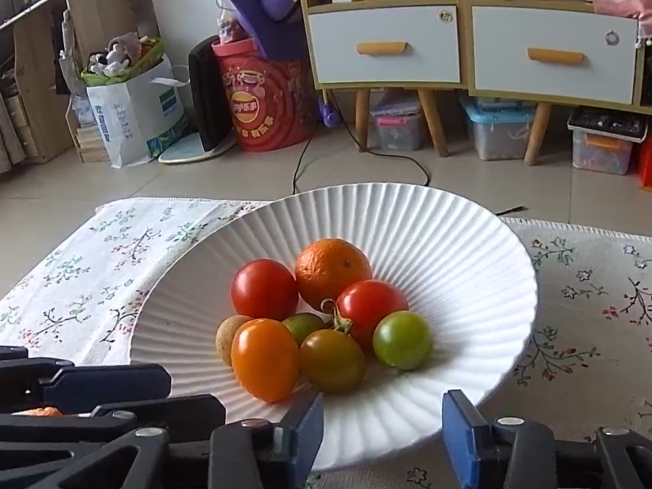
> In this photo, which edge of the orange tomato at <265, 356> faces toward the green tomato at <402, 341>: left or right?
right
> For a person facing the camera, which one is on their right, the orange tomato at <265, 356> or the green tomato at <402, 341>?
the orange tomato
